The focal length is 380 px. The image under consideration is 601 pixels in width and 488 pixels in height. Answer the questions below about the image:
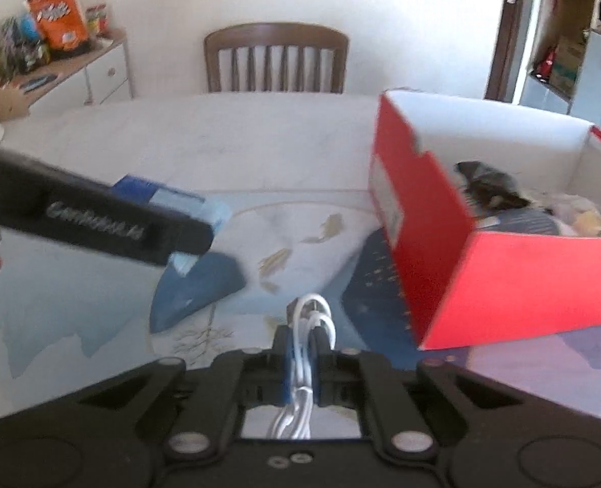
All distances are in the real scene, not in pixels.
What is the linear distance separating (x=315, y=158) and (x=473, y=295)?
28.0cm

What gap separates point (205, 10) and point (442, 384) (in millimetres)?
1273

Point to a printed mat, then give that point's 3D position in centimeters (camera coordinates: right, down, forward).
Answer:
(57, 330), at (-19.0, 6.8, 24.5)

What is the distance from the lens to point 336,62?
1.085 m

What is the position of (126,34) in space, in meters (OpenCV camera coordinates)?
(-0.593, -0.712, 1.037)

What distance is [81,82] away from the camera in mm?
813

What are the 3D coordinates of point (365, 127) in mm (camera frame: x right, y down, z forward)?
(91, -166, 511)

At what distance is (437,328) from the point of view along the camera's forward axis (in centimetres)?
22.7

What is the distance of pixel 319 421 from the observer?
0.208m

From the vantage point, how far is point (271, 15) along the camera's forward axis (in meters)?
1.051

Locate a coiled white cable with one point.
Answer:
[308,330]

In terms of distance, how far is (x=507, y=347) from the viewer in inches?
9.67

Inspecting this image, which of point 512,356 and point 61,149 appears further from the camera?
point 61,149

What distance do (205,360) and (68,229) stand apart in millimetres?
164

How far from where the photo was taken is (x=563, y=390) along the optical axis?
21.4 cm

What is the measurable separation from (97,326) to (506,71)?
11.223 ft

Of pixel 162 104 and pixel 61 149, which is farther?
pixel 162 104

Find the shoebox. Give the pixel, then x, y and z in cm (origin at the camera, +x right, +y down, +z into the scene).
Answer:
(539, 275), at (14.4, 1.9, 19.5)

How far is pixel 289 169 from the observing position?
421 mm

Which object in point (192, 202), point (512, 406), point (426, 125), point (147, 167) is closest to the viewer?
point (512, 406)

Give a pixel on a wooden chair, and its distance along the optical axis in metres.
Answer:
(277, 34), 1.051 metres
